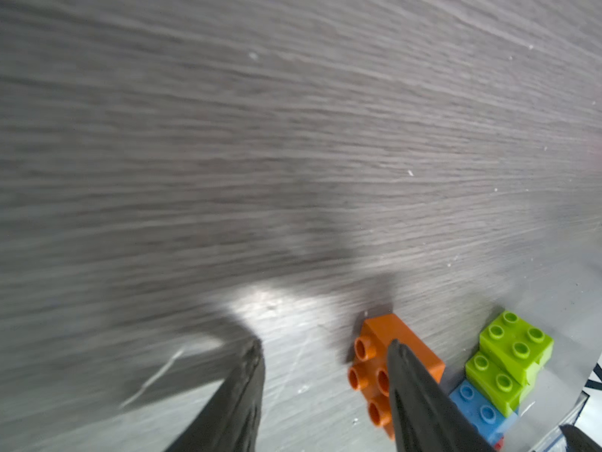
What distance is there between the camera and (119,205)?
66 mm

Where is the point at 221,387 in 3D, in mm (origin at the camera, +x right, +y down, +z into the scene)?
(-23, 44, 77)

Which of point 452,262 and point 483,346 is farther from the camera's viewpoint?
point 483,346

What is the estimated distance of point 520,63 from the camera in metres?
0.10

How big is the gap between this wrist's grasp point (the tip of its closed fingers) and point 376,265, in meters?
0.04

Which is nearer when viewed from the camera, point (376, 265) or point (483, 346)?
point (376, 265)

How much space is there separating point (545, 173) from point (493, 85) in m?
0.08

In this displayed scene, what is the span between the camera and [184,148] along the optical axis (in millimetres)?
66

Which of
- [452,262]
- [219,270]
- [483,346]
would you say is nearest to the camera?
[219,270]

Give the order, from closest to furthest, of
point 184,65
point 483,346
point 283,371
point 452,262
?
point 184,65
point 283,371
point 452,262
point 483,346

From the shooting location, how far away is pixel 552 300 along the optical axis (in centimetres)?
21.7

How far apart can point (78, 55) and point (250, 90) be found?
3.4 centimetres

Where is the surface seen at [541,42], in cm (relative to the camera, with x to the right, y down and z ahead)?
(10.8, -7.7, 10.2)

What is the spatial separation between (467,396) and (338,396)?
0.12 m

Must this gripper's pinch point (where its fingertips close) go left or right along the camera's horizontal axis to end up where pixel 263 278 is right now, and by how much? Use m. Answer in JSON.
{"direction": "left", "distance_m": 0.021}

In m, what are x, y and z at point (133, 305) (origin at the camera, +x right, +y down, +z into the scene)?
(-0.046, 0.021, 0.075)

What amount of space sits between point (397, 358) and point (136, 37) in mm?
112

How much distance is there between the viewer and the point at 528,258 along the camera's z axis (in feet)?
0.55

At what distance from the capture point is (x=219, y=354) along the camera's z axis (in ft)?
0.30

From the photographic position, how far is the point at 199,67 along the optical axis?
62 millimetres

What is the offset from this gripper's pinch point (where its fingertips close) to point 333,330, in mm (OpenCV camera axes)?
(7, -5, 15)

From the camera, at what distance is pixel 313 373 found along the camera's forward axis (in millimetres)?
116

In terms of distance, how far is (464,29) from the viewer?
8.4 centimetres

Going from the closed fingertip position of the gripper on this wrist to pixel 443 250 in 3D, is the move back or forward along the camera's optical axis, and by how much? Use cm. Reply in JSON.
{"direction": "forward", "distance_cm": 2.7}

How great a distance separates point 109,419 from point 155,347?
26 millimetres

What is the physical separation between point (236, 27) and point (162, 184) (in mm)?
40
